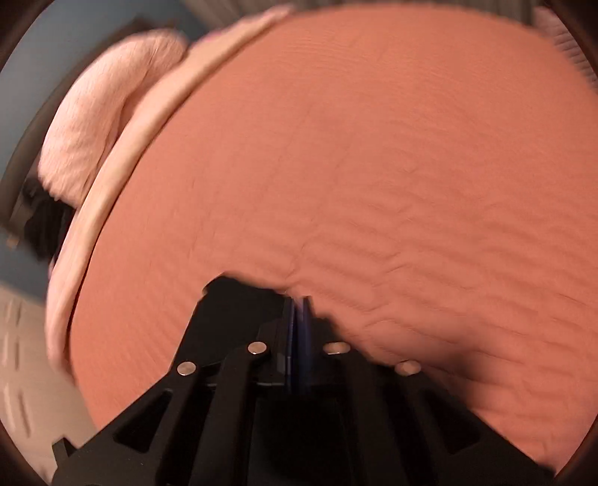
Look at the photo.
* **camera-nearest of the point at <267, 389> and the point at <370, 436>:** point at <370, 436>
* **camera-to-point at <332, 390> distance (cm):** 6.6
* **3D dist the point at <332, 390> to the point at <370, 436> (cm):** 2.6
